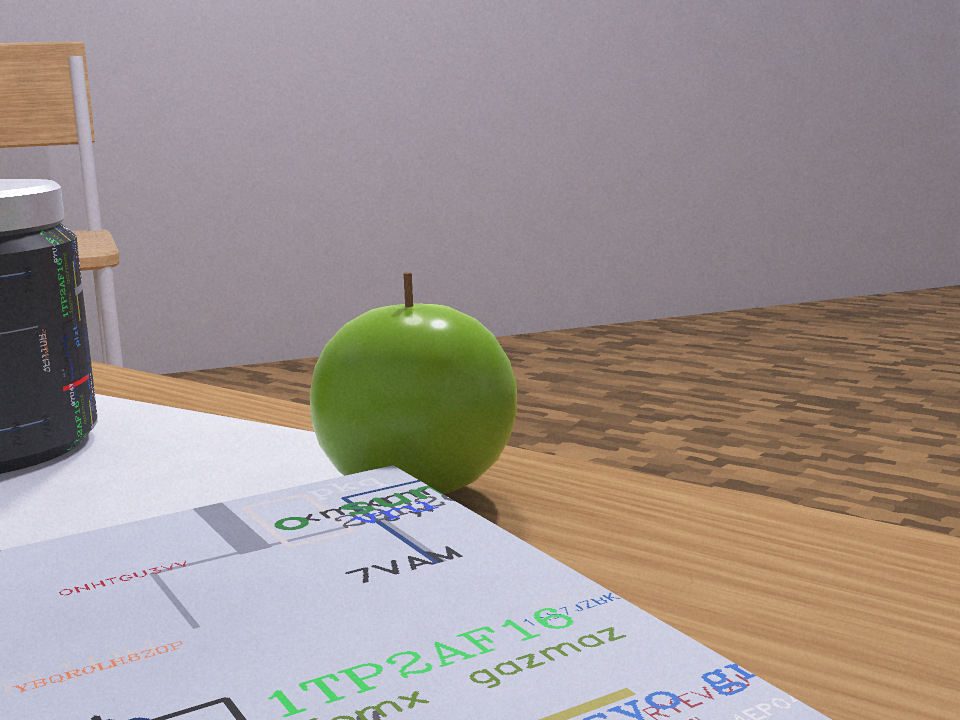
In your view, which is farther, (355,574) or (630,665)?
(355,574)

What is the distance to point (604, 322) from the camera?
355.1 centimetres

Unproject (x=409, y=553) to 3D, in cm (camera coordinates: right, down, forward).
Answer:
(-1.6, 4.3, 25.7)

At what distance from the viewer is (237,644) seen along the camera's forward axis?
8.55 inches

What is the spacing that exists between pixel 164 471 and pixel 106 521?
0.150ft

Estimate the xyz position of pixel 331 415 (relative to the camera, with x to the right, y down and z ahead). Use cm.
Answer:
(-4.3, 1.6, 33.4)

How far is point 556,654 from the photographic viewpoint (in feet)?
0.69

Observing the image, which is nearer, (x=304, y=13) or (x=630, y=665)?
(x=630, y=665)

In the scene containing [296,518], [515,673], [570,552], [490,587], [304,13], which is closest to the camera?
[515,673]

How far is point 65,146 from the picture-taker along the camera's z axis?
291.9 cm

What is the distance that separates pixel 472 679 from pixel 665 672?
3.4cm

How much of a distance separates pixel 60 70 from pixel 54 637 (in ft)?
7.82

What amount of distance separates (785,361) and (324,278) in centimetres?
127.4

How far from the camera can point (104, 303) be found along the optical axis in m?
2.13

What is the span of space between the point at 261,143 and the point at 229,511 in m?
2.91

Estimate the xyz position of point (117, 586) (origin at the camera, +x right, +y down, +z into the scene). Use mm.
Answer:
(-77, 48, 245)

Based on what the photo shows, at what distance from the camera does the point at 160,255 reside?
3055 mm

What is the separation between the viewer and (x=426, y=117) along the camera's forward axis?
322.4cm

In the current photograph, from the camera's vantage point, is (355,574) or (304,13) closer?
(355,574)

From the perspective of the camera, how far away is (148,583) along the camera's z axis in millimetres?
246

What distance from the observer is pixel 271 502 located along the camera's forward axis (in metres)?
0.29

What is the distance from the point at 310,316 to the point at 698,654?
3070 millimetres

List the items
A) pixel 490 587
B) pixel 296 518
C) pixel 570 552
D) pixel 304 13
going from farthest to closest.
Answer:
pixel 304 13 → pixel 570 552 → pixel 296 518 → pixel 490 587
